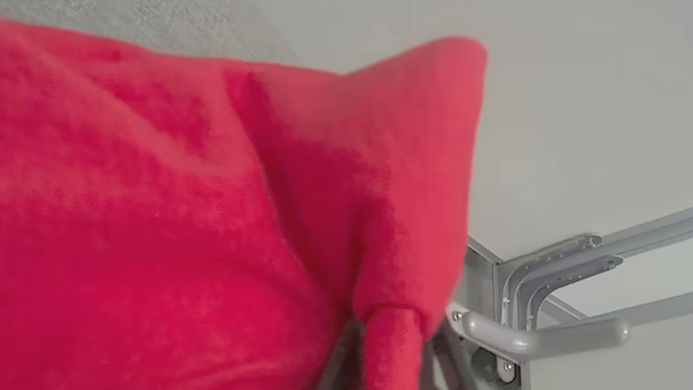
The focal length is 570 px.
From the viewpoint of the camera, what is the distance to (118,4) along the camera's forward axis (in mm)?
221

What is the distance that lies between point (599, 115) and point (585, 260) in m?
0.247

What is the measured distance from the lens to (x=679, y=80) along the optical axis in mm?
557

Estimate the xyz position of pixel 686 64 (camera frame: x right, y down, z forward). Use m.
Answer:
(0.329, -0.127, 0.542)

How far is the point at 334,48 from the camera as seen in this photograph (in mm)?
590

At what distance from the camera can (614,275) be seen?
801 mm

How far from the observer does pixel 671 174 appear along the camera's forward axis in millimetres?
655

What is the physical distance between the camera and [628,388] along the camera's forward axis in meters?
0.648

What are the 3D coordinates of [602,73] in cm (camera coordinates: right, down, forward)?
(25.5, -12.0, 56.4)

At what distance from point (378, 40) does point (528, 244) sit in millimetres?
388

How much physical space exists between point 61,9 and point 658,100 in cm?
56.2

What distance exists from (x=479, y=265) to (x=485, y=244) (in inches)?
2.08

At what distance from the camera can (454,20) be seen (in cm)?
54.4

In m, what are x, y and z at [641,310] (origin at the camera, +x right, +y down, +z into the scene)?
(0.381, 0.147, 0.690)

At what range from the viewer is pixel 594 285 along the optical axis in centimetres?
83.0

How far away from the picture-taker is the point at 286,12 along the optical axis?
0.567 m
